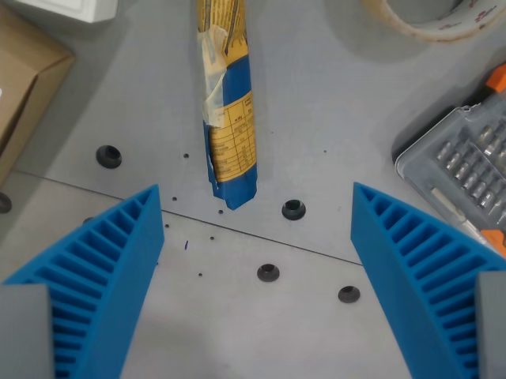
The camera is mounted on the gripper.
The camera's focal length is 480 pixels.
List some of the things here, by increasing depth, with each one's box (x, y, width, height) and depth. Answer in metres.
brown cardboard box: [0, 5, 74, 179]; 0.260 m
tape roll: [362, 0, 144, 42]; 0.273 m
blue and yellow packet: [197, 0, 60, 210]; 0.296 m
screwdriver bit set: [395, 95, 111, 150]; 0.324 m

